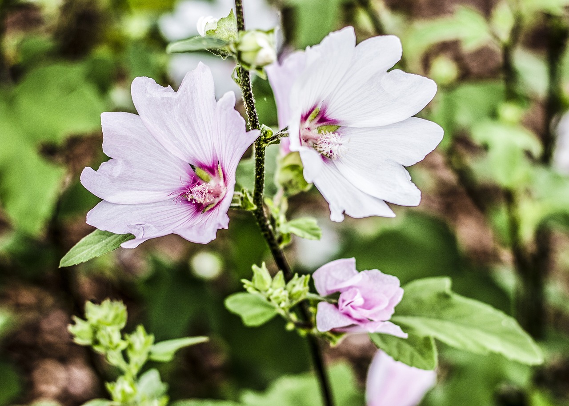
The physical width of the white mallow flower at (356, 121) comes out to 2.5 inches.
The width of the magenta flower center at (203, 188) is 0.7 inches.
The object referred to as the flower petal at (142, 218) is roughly 1.4 inches long.
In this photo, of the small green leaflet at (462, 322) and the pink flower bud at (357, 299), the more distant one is the small green leaflet.
